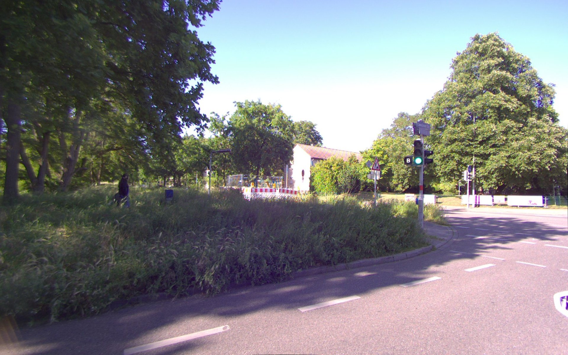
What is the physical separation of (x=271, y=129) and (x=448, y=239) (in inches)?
965

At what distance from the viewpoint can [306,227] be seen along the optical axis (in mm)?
6358

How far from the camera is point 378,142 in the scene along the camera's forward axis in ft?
134

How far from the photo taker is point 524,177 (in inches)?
1011

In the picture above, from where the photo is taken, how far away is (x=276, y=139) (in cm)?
3088

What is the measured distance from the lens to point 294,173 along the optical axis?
61.1 m

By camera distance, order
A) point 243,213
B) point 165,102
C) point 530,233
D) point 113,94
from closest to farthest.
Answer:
point 165,102
point 113,94
point 243,213
point 530,233

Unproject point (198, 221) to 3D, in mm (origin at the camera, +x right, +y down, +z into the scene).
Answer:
(-2278, 1043, 7526)

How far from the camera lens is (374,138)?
4102 centimetres

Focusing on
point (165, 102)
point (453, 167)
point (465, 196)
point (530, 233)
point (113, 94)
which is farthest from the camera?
point (453, 167)

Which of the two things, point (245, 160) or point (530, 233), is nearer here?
point (530, 233)

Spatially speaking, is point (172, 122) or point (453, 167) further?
point (453, 167)

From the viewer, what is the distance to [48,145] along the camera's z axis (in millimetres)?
22497

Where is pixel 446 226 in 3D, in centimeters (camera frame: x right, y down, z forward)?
(643, 180, 1168)

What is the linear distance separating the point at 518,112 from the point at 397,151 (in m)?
11.2

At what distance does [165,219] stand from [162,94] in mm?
3135

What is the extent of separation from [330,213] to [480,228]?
718 cm

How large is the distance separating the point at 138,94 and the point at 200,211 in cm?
318

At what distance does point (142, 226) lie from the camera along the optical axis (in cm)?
551

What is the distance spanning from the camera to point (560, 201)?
26.3 metres

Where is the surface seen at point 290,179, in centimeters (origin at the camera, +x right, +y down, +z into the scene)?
(93, 1, 6259)

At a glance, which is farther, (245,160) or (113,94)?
(245,160)

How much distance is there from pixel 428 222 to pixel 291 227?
8408 millimetres
